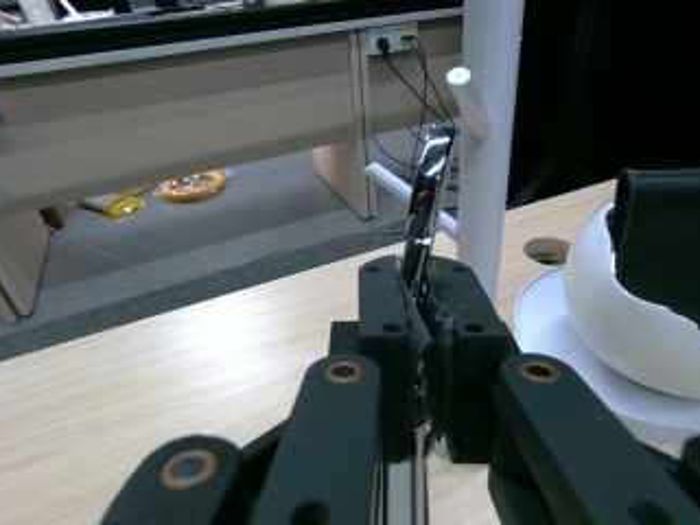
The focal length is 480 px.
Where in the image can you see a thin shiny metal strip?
(427,206)

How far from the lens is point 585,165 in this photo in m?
1.342

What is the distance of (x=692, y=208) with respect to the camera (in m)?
0.236

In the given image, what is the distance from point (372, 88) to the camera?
1.533 metres

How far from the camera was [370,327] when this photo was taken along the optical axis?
81mm

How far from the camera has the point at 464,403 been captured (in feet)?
0.263

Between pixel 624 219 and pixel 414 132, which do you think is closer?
pixel 624 219

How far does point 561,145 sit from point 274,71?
0.836 metres

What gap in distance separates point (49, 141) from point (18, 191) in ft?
0.502

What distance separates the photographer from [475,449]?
8.2cm

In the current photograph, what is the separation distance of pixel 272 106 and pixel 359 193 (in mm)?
464

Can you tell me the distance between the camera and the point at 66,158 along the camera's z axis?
1233 mm

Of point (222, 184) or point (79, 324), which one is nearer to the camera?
point (79, 324)

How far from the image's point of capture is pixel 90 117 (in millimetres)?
1211

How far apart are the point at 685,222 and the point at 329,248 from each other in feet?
4.508

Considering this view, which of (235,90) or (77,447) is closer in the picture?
(77,447)

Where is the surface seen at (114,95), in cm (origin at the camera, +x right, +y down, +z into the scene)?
(-58.5, -41.8, 121.0)

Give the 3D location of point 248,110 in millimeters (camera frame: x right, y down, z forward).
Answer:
(-290, -436, 1378)
